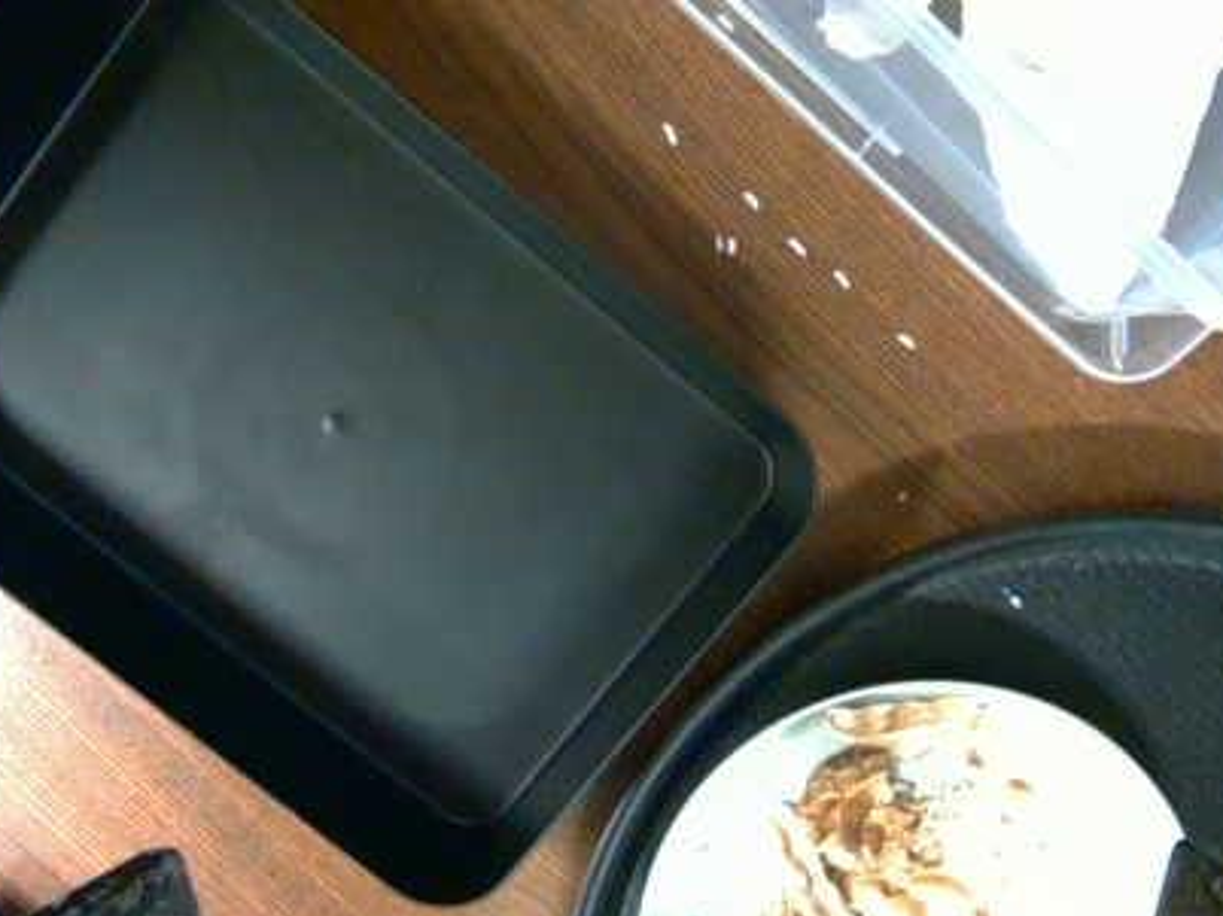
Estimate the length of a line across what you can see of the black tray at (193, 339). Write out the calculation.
Real span: about 19.3 cm
Opposite edges: (94, 653), (470, 163)
Apparent span = sqrt((470 - 94)^2 + (653 - 163)^2) = 618 px
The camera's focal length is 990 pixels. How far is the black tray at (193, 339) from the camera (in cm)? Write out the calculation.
Distance = focal length * real span / apparent span = 990 * 19.3 / 618 = 30.9 cm
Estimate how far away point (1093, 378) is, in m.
0.322
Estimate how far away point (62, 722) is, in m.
0.341
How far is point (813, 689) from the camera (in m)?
0.332
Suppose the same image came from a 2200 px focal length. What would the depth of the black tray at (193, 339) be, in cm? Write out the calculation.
Distance = focal length * real span / apparent span = 2200 * 19.3 / 618 = 68.7 cm
